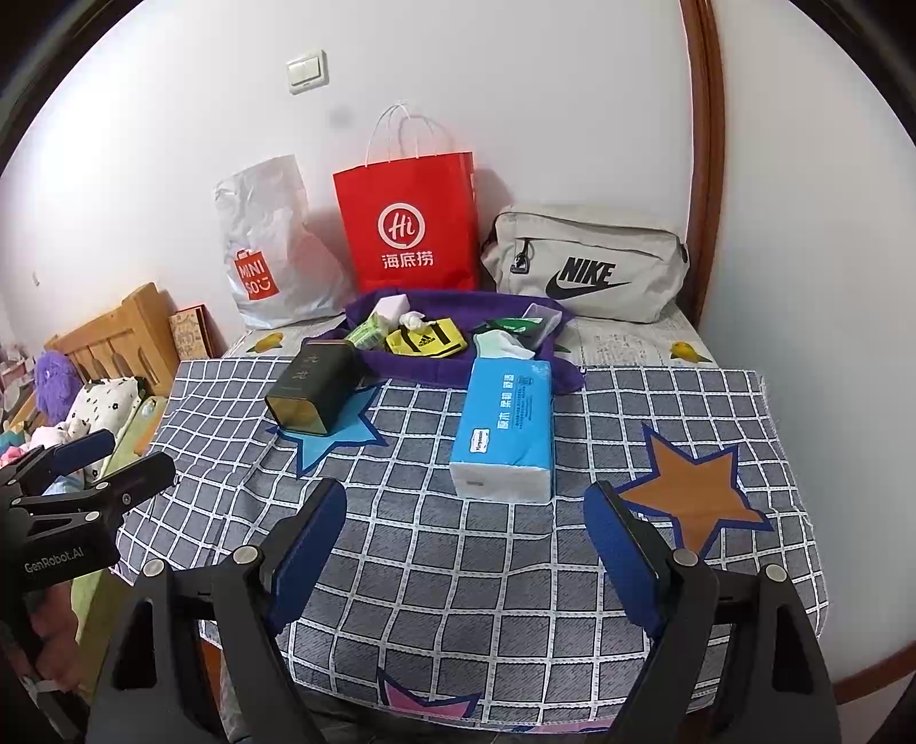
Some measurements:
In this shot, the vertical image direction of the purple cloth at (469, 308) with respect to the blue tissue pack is up.
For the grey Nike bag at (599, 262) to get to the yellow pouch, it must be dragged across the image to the left.
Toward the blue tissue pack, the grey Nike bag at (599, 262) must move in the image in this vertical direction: down.
